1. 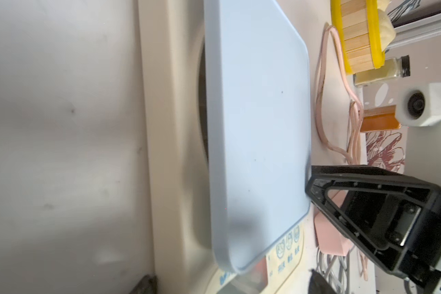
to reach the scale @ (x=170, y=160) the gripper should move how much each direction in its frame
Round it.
2 cm left, 5 cm up, 1 cm forward
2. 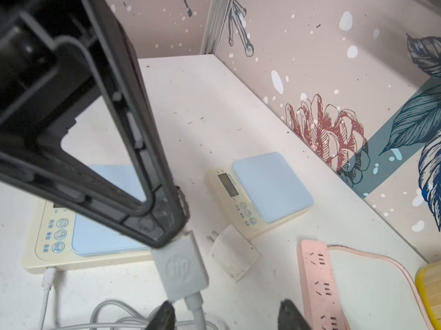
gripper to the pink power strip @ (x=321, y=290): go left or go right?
right
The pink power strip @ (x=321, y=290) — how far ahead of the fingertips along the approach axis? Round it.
about 17 cm
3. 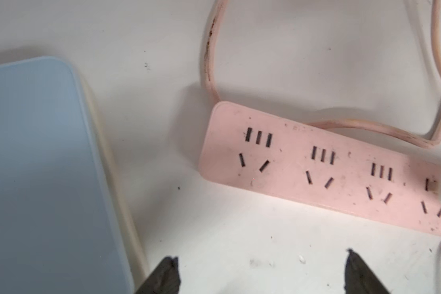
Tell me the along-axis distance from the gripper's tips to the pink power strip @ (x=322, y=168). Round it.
about 7 cm
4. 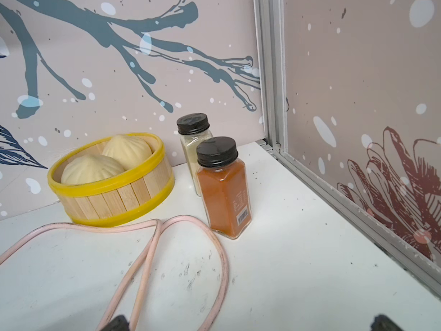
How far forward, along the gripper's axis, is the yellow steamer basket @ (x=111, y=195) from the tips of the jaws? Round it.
about 21 cm
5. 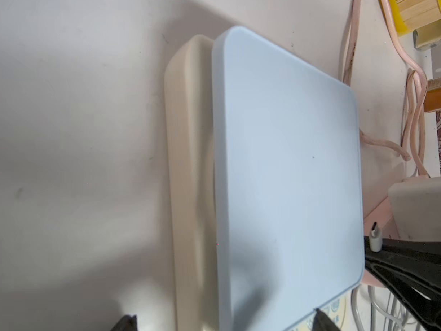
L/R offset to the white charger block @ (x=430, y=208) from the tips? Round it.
19 cm right
